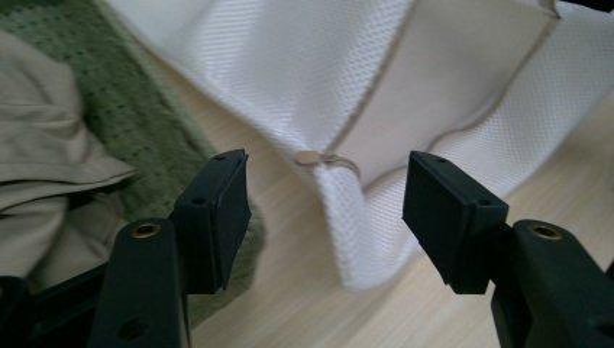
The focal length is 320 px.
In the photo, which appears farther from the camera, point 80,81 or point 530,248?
point 80,81

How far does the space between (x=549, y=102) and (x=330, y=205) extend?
0.23m

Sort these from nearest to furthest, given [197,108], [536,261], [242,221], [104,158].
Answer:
1. [536,261]
2. [242,221]
3. [104,158]
4. [197,108]

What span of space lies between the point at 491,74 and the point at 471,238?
34.6 cm

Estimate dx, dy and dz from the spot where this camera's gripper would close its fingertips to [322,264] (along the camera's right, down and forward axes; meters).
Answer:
(0.001, 0.066, 0.125)

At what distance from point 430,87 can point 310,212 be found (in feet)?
0.65

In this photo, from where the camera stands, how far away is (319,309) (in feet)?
0.73

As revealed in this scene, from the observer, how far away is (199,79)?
245 mm

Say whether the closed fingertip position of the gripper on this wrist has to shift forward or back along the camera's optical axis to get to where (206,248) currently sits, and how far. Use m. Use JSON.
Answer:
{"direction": "back", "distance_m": 0.035}

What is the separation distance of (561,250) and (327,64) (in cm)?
16.4

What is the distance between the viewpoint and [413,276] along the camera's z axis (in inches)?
9.69

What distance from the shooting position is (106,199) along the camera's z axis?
21.9 cm

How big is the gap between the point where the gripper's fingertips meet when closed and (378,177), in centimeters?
17.7

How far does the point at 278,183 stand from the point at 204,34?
5.06 inches

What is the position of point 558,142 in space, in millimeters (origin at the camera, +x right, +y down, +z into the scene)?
(221, -28, 275)

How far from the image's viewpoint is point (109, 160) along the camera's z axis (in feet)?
0.68

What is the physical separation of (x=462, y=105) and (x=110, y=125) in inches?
12.98

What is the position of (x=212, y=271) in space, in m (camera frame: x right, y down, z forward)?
(-0.024, 0.024, 0.079)

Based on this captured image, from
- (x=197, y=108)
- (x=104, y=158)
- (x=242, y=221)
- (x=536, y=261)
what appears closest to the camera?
(x=536, y=261)

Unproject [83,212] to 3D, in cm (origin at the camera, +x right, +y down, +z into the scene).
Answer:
(-14.9, 2.5, 20.8)

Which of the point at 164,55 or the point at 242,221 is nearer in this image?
the point at 242,221

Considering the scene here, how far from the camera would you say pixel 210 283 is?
80 mm

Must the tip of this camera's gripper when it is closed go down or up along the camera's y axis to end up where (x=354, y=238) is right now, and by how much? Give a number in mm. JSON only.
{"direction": "down", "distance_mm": 39}

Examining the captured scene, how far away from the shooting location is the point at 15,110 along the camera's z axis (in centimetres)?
18.4

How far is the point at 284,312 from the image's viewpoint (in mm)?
217

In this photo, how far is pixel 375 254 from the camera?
0.24 metres

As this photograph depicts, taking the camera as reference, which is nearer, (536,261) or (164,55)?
(536,261)
